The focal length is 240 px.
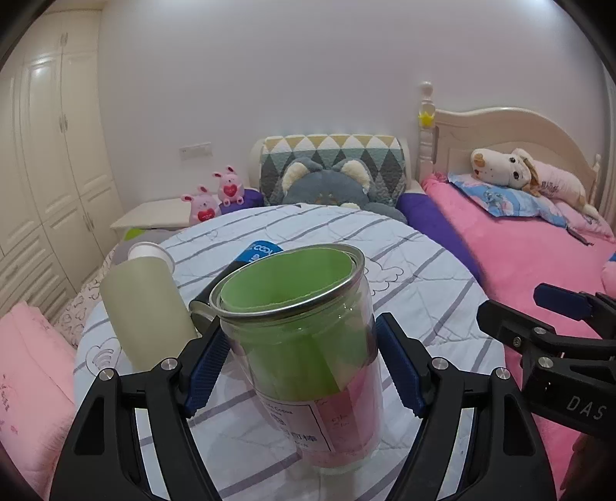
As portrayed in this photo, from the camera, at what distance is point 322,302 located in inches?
3.02

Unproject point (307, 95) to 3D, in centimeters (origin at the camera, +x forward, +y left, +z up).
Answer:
(97.0, -2.3, 76.3)

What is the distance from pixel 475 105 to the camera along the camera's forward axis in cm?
78.2

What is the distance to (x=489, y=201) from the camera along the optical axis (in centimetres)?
69.3

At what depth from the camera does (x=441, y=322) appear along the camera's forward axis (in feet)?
0.679

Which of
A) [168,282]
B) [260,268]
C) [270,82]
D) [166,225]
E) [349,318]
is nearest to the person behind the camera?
[349,318]

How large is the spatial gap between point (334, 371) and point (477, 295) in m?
0.251

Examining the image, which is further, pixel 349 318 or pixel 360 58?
pixel 360 58

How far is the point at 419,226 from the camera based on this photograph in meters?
0.689

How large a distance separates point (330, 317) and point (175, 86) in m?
1.562

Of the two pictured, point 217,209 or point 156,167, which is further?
point 156,167

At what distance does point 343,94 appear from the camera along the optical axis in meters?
0.935

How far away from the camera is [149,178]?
137.4 centimetres

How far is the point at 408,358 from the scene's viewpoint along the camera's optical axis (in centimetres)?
7.3

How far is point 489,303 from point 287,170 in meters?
0.951

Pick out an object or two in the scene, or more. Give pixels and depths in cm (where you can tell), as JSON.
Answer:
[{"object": "pale green tumbler", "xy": [144, 308], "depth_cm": 15.1}, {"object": "clear jar-like cup", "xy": [308, 339]}]

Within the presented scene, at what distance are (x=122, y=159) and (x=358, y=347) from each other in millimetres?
2002

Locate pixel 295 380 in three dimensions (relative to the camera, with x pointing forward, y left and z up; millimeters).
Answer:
(78, 3, -46)
